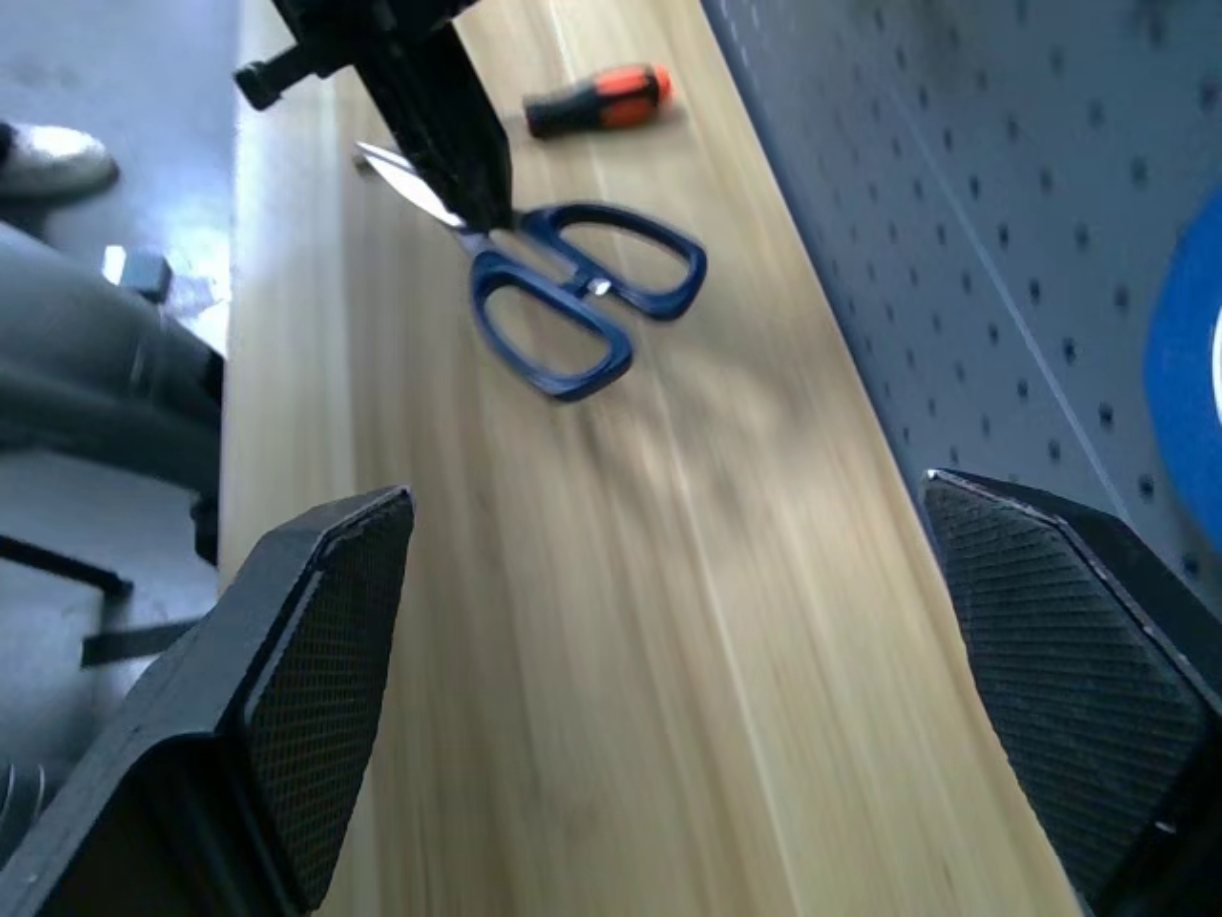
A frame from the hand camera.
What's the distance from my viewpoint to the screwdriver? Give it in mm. Approximately 415 mm.
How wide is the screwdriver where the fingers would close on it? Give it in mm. Roughly 32 mm.
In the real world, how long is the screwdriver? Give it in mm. It's 85 mm long.
